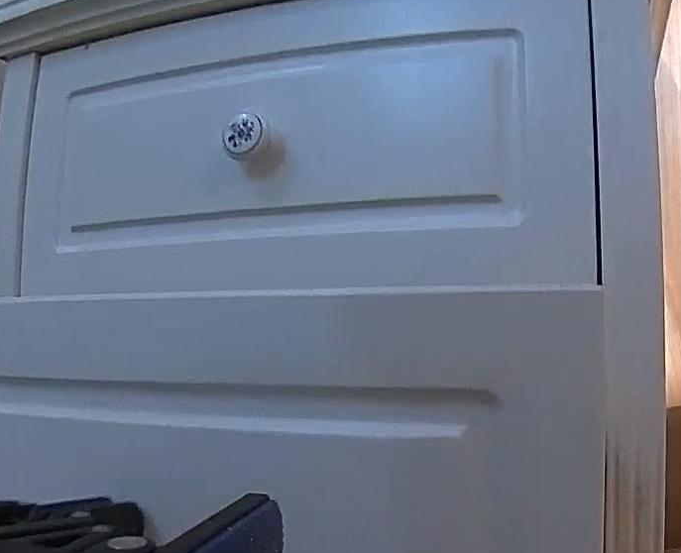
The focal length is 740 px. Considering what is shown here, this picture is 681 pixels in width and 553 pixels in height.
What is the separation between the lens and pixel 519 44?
1.312 feet

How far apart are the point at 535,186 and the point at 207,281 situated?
0.203m

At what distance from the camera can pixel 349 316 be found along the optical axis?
0.208m

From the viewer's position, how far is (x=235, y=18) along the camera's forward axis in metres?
0.464

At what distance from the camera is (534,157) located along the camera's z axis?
1.281ft

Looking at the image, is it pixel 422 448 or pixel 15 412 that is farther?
pixel 15 412

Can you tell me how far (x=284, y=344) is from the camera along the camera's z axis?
8.44 inches

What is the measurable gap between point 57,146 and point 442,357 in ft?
1.326

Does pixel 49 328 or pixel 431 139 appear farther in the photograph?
pixel 431 139

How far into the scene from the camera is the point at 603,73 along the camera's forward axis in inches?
14.99

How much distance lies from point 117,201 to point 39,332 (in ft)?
0.810

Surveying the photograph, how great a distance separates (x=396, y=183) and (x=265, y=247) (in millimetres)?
86

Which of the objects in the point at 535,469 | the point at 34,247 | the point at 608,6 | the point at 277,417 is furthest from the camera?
the point at 34,247

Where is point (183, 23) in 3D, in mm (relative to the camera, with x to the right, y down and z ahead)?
(-113, -171, 478)

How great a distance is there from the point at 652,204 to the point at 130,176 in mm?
328

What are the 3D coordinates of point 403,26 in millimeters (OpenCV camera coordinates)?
(33, -150, 423)

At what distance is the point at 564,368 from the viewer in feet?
0.621

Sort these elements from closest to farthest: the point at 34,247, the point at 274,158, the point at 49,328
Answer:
the point at 49,328
the point at 274,158
the point at 34,247

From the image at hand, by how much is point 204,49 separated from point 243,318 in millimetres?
305

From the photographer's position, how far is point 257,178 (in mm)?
444

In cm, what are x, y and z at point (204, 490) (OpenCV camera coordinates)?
(-4.5, 6.6, 22.3)

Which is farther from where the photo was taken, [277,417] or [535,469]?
[277,417]

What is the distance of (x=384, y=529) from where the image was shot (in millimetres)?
204
